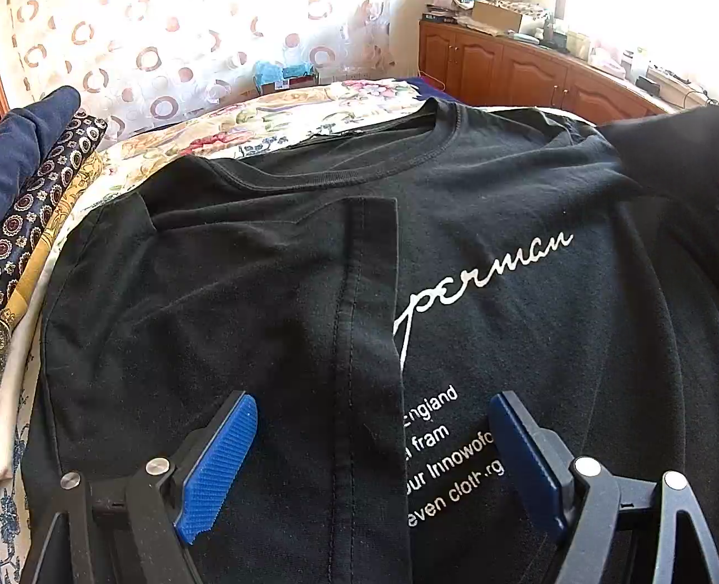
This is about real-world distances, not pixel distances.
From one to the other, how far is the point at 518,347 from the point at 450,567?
84 mm

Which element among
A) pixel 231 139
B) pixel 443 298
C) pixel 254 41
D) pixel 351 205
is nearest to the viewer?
pixel 443 298

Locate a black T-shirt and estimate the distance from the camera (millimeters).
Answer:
(519, 202), 180 millimeters

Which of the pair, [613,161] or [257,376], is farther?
[613,161]

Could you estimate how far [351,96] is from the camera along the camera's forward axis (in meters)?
1.018

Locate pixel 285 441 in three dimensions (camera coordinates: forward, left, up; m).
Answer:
(0.103, 0.025, -0.048)

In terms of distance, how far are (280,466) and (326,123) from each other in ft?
3.088

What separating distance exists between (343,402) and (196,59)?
1889mm

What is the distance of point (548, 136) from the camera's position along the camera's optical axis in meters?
0.256

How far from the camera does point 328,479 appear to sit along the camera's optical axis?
94mm

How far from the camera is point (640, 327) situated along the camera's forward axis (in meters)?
0.121

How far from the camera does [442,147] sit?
228 millimetres

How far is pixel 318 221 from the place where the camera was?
0.170m

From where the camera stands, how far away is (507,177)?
0.664ft

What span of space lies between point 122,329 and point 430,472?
14.4cm

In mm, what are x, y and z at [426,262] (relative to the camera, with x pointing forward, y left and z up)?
(152, -30, 13)

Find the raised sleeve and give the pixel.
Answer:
[680, 147]

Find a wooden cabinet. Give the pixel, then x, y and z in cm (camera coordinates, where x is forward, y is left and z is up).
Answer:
[519,69], at (113.8, -68.3, 98.6)

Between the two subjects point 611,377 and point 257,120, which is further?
point 257,120

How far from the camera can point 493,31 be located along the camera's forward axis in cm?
115.2
